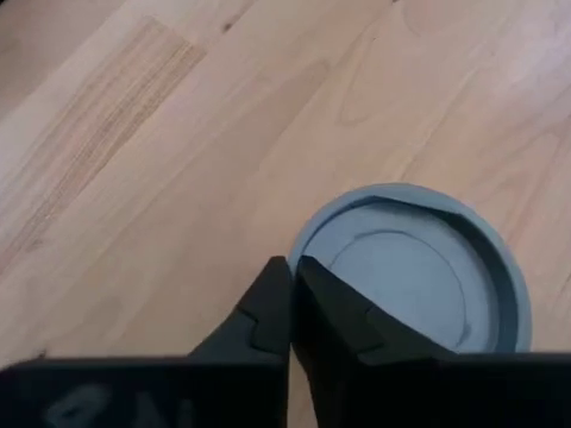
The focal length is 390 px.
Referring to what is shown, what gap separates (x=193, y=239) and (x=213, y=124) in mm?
47

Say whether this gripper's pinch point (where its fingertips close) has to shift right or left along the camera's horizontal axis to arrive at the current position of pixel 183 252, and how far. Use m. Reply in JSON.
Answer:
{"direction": "left", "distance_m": 0.039}

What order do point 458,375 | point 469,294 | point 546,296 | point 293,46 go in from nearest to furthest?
point 458,375
point 469,294
point 546,296
point 293,46

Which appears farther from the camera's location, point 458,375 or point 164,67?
point 164,67

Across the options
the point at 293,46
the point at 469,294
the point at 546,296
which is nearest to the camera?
the point at 469,294

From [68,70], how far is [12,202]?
60mm

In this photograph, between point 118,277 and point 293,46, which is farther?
point 293,46

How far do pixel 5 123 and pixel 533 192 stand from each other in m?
0.208

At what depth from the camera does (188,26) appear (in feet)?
0.537

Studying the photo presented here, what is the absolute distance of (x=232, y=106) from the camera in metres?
0.154

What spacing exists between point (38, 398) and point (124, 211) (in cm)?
11.4

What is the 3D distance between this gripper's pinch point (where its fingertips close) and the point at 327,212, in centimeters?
2.3

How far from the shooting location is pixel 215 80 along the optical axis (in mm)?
157

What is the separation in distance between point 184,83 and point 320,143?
0.199ft

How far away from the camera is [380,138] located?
153mm

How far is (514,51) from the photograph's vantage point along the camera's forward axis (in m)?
0.168

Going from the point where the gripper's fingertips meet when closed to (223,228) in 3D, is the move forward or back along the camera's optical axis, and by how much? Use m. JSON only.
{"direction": "forward", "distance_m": 0.030}

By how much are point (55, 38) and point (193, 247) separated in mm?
113

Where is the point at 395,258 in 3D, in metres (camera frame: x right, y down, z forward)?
(0.033, 0.013, 0.119)

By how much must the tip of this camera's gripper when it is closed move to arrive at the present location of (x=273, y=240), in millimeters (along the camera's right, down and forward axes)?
(-7, -8, 30)

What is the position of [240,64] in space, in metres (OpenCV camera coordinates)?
(-0.019, -0.062, 0.159)

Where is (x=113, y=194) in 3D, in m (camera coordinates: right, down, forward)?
(-0.065, -0.007, 0.141)

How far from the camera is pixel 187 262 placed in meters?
0.135

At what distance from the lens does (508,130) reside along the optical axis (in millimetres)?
157

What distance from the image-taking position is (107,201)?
14.0 centimetres

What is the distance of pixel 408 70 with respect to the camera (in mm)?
163
